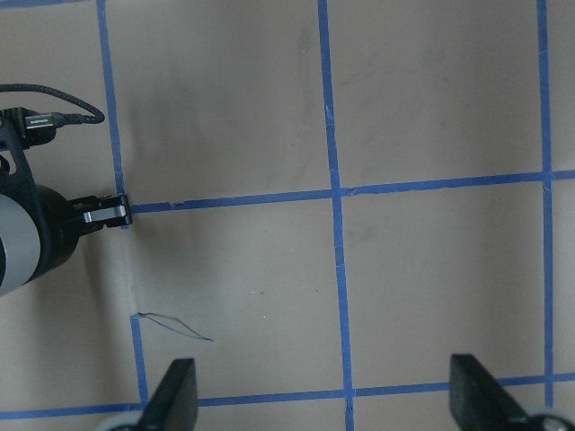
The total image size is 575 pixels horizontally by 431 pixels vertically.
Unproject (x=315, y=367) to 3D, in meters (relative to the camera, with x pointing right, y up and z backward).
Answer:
(0.031, -0.181, -0.497)

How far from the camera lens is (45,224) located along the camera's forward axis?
311mm

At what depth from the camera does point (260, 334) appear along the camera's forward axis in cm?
49.4

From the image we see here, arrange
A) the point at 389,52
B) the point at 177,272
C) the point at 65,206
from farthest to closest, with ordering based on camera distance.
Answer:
1. the point at 177,272
2. the point at 389,52
3. the point at 65,206

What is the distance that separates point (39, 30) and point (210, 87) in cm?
20.0

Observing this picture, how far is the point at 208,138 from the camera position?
470mm

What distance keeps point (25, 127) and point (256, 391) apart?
371mm

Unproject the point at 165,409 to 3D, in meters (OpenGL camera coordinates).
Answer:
(-0.033, -0.052, -0.113)

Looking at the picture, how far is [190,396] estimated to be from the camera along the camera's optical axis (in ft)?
0.46

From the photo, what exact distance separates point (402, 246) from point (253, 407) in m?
0.26

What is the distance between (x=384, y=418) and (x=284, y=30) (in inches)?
18.32

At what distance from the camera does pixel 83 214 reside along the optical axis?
369 millimetres

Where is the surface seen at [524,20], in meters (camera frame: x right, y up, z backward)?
(0.255, 0.212, -0.451)

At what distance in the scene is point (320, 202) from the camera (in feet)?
1.56

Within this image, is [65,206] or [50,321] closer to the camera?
[65,206]

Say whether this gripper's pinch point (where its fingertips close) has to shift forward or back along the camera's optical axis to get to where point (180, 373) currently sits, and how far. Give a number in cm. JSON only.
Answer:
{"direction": "back", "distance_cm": 2.8}

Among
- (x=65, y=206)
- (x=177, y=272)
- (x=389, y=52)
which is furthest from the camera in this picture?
(x=177, y=272)

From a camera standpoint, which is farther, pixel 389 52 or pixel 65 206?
pixel 389 52

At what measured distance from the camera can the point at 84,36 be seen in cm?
45.9

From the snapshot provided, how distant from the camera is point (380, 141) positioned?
18.39 inches

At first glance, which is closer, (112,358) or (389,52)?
(389,52)

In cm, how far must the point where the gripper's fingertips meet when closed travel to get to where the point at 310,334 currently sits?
34.3

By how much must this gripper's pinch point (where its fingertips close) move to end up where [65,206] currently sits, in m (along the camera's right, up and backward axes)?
(-0.201, 0.066, -0.191)

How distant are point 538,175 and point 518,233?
0.223 ft

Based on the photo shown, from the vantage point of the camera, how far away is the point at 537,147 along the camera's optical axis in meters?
0.47

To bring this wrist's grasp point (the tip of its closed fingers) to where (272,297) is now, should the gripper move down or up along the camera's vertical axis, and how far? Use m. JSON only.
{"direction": "down", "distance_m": 0.038}

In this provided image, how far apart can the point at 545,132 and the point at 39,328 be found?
62.7 cm
